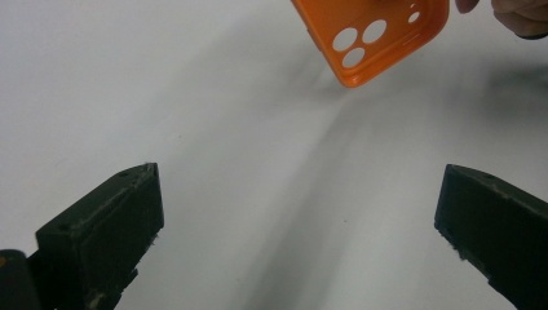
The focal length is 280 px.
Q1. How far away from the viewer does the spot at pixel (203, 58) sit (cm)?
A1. 24cm

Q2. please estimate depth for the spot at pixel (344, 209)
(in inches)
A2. 7in

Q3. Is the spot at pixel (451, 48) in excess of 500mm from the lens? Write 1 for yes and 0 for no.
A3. 0

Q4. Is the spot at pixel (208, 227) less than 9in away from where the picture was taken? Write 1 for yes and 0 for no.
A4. 1

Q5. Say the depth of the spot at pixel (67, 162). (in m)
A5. 0.18m

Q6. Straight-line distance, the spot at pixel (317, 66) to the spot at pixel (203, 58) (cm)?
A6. 10cm

